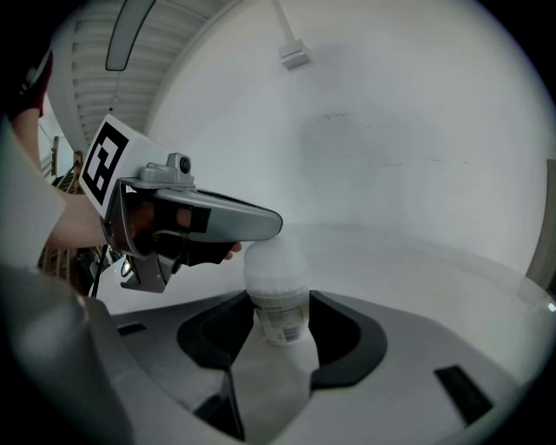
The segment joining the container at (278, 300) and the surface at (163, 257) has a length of eleven centimetres.
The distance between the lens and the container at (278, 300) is eight centimetres.
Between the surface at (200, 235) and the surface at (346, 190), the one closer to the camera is the surface at (200, 235).
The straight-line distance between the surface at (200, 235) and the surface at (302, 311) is ten centimetres.
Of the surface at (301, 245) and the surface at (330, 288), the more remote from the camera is the surface at (301, 245).
